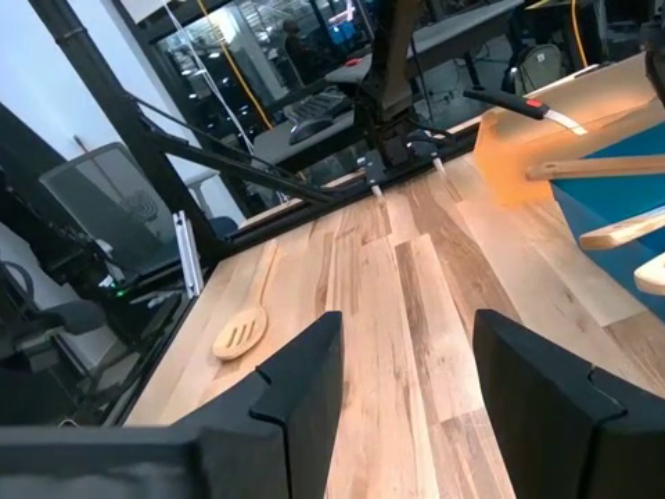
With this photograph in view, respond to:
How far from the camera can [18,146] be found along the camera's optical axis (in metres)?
2.85

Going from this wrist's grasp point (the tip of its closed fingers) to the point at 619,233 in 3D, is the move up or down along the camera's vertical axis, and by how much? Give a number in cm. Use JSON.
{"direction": "up", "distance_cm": 2.7}

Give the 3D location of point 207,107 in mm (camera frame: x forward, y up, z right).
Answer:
(3821, 1176, -1024)

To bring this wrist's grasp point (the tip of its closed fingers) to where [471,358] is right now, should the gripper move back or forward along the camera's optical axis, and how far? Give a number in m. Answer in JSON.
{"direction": "forward", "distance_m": 0.217}

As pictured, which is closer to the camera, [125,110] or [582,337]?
[582,337]

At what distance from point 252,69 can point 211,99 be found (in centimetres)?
42.6

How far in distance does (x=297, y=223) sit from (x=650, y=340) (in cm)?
60.4

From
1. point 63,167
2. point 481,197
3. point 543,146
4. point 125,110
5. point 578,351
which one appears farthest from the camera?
point 63,167

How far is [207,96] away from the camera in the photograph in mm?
3787

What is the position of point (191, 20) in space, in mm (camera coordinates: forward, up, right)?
(3547, 1763, -1070)

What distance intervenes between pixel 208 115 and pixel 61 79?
3.367 ft

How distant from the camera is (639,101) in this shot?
0.51 m

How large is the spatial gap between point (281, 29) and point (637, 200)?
12.183 ft

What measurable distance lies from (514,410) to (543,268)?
331 mm

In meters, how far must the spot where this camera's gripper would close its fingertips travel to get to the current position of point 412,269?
0.38

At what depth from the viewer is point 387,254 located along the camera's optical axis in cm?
54.1

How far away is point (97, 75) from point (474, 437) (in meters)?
0.72

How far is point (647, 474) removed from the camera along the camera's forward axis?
0.05 m

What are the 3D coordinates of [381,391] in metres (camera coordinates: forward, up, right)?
(0.341, -0.109, 0.038)

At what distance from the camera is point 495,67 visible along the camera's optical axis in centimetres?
329.0

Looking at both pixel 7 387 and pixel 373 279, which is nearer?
pixel 373 279

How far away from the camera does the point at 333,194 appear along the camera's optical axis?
79.0cm

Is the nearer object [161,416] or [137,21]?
[161,416]

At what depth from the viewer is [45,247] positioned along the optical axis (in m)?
0.81

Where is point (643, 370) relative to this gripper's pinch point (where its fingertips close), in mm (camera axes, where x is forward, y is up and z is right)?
(138, -53, 161)

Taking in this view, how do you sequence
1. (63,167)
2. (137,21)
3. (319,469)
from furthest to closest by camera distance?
(137,21) → (63,167) → (319,469)

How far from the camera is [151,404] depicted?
19.55 inches
